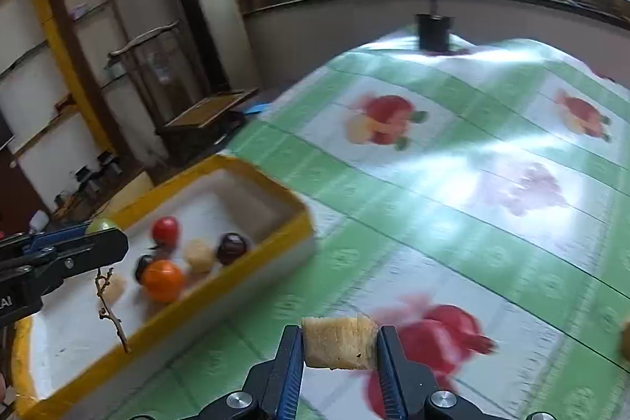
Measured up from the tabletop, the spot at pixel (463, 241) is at 0.000 meters.
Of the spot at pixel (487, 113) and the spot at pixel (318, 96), the spot at pixel (318, 96) is higher.
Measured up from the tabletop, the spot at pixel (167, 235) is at 0.026 meters.
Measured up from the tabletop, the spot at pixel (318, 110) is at 0.030 meters.
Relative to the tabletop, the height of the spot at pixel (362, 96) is 0.036 meters.
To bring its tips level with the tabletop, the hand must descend 0.075 meters.
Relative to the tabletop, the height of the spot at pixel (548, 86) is 0.031 meters.
